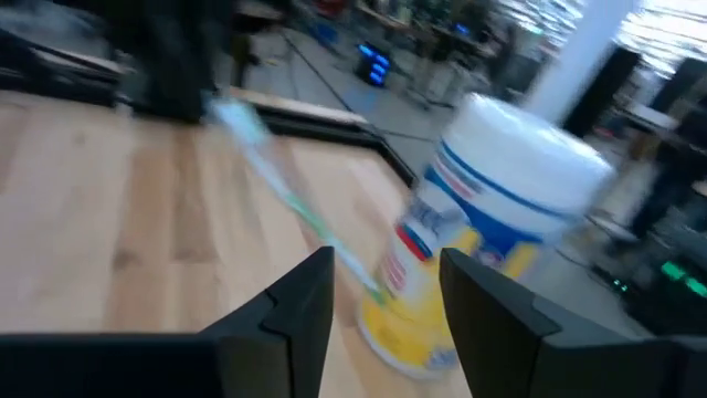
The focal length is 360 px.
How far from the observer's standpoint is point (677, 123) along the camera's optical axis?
2.73 metres

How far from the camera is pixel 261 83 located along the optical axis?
11.297 feet

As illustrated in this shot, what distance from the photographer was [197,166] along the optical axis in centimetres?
44.0

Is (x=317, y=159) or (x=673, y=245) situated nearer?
(x=317, y=159)

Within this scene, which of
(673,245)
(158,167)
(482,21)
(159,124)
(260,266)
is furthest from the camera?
(482,21)

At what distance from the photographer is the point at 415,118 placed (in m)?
4.39

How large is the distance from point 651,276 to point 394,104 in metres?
3.17

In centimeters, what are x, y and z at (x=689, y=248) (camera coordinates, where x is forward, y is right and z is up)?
(223.1, 210.0, -29.8)

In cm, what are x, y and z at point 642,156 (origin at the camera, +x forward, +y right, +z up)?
(297.9, 241.3, 36.7)

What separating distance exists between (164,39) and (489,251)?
0.745ft

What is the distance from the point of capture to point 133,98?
481 millimetres

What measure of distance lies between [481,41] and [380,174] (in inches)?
203.19

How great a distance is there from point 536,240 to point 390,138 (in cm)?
330.8

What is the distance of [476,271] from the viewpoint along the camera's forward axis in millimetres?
86

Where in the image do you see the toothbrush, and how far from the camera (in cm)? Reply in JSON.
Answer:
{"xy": [291, 206], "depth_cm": 44.1}

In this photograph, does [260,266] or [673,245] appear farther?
[673,245]

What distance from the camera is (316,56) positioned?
16.951 feet

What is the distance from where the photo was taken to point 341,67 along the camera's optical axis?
17.041 ft
